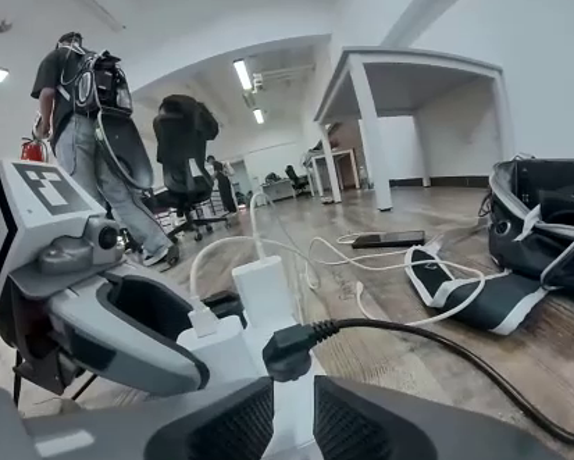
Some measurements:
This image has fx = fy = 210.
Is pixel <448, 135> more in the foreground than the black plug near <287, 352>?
No.
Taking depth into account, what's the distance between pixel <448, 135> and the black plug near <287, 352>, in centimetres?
About 202.0 cm, straight-line.
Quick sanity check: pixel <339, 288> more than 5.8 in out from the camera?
Yes.
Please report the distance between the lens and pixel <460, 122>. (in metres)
I'd estimate 1.254 m.
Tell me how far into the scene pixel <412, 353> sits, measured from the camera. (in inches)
Somewhere near 5.7 in.
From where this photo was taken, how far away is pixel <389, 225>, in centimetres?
Its depth is about 63.7 cm.
